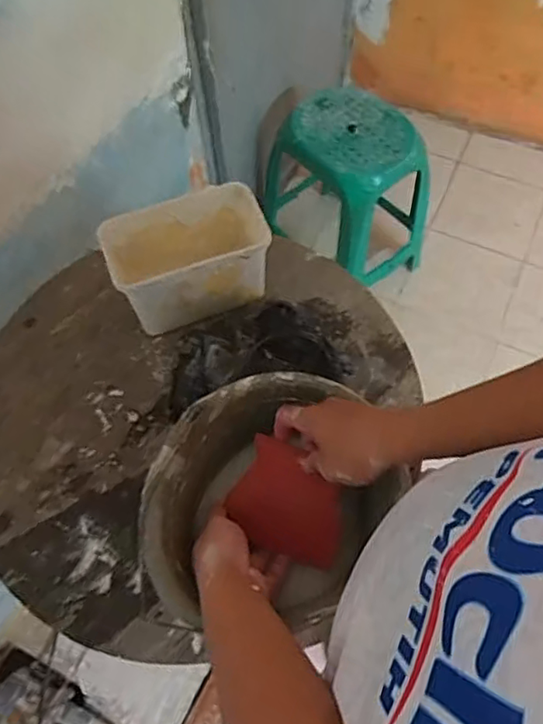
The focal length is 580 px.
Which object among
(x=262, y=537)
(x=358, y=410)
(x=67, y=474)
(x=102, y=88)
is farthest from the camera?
(x=102, y=88)

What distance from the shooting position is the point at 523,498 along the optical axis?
29.5 cm

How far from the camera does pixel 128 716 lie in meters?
1.221

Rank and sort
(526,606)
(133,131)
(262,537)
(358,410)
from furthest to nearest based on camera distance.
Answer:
(133,131), (262,537), (358,410), (526,606)

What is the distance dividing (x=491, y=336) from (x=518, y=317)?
0.113 metres

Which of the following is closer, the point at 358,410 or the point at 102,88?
the point at 358,410

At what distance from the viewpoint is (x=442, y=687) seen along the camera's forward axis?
261mm

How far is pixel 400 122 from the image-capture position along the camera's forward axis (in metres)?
1.403

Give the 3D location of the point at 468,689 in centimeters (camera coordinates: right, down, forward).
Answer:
(8.1, 13.4, 23.8)

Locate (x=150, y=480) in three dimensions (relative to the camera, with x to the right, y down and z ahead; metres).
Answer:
(-0.113, 0.111, 0.545)

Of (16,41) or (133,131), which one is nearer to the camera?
(16,41)

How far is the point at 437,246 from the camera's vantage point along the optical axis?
70.79 inches

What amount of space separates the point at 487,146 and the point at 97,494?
1863mm

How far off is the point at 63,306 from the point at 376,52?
1680 mm

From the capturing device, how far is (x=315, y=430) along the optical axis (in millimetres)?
528

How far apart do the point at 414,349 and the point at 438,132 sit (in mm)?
936

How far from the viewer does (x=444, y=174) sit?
6.361 ft

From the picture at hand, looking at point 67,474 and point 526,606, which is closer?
point 526,606

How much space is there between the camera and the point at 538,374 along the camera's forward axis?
441 mm

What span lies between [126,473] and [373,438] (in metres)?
0.361

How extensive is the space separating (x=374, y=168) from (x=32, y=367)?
2.973 feet

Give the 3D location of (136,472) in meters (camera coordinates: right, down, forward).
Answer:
(-0.167, 0.137, 0.720)

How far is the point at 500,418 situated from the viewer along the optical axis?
0.448 meters
